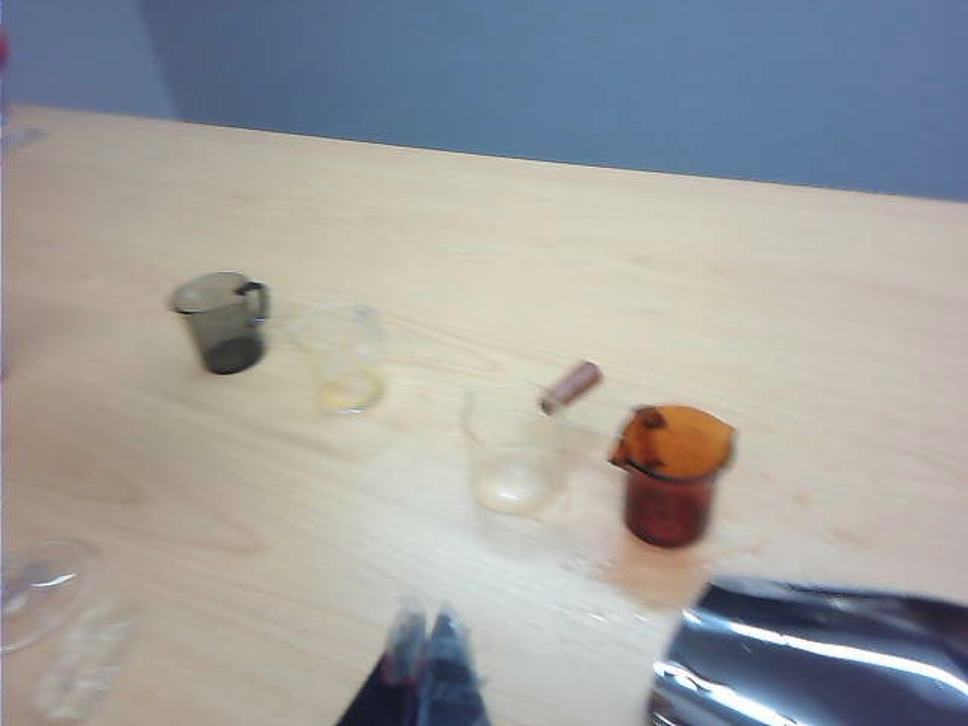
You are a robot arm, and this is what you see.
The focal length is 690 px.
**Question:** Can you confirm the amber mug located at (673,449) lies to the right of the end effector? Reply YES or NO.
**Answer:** YES

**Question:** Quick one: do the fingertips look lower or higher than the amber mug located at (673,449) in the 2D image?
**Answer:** lower

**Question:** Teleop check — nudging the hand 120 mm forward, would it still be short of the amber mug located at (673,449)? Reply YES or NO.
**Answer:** YES

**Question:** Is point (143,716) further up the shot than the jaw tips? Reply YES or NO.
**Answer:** NO

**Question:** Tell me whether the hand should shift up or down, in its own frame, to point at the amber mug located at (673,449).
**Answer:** down

